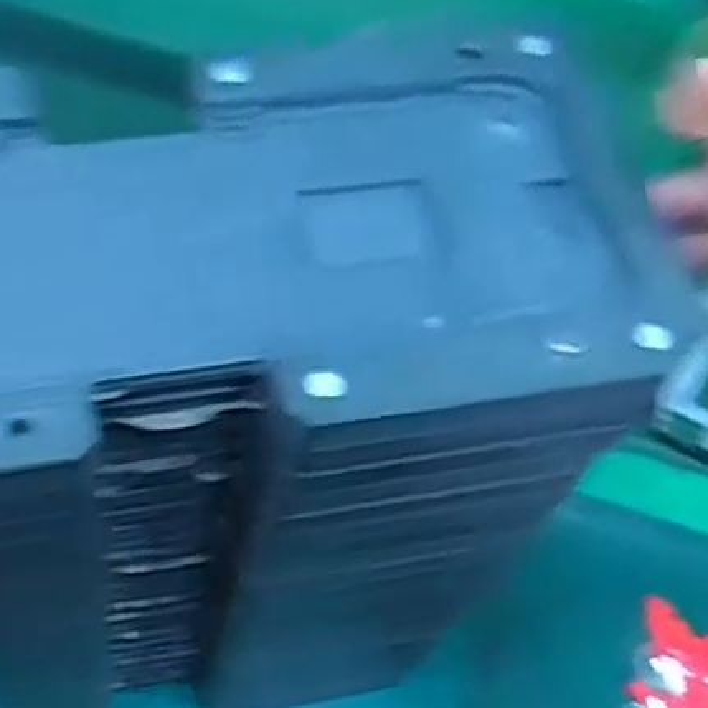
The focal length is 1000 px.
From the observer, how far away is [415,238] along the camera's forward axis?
0.258 m

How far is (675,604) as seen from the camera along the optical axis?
0.500m

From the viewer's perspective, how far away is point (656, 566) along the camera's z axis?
501 millimetres

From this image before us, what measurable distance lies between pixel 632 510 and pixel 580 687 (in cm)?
9.1

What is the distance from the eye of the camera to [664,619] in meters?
0.498

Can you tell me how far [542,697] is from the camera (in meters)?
0.468

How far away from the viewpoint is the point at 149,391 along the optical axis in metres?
0.219

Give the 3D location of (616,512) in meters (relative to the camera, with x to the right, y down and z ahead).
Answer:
(0.127, 0.080, 0.506)

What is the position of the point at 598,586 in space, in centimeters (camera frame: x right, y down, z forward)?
(11.7, 11.4, 49.1)

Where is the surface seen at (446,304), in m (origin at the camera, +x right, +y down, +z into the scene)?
(0.021, -0.010, 0.245)

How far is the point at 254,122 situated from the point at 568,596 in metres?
0.313

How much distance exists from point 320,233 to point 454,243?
33 mm

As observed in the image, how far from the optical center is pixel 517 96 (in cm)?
28.2

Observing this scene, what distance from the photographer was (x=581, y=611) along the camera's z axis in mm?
486

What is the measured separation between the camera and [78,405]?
0.204 metres
